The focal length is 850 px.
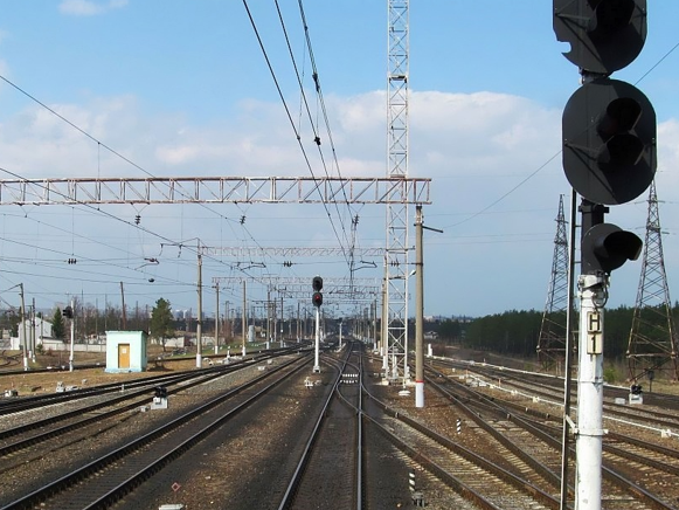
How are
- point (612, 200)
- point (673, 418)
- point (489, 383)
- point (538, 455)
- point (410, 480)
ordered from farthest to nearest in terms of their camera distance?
1. point (489, 383)
2. point (673, 418)
3. point (538, 455)
4. point (410, 480)
5. point (612, 200)

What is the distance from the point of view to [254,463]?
625 inches

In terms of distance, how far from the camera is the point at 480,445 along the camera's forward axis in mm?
18770

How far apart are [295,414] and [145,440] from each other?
8.12 m

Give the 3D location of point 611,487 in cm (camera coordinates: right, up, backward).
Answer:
(423, -361, -1340)

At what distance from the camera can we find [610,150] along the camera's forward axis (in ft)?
13.5

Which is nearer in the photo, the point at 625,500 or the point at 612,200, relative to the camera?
the point at 612,200

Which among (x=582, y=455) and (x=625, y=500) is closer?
(x=582, y=455)

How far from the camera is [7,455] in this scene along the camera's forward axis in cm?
1622

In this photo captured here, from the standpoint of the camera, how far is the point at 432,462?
617 inches

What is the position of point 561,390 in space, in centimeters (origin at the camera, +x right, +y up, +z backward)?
(989, -602, -3834)

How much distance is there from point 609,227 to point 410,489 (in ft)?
32.0

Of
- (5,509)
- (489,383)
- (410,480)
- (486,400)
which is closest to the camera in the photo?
(5,509)

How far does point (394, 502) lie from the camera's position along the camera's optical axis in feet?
40.3

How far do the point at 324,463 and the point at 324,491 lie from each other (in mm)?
3030

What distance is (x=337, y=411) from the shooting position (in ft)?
89.1

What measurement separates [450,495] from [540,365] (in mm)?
58384

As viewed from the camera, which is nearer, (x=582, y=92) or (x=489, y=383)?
(x=582, y=92)

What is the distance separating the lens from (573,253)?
440 centimetres

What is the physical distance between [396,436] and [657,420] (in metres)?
8.93

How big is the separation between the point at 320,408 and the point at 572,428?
2350cm

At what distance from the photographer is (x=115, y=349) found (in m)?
48.4

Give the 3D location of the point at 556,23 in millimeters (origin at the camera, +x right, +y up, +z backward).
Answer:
(1090, 1159, -4330)
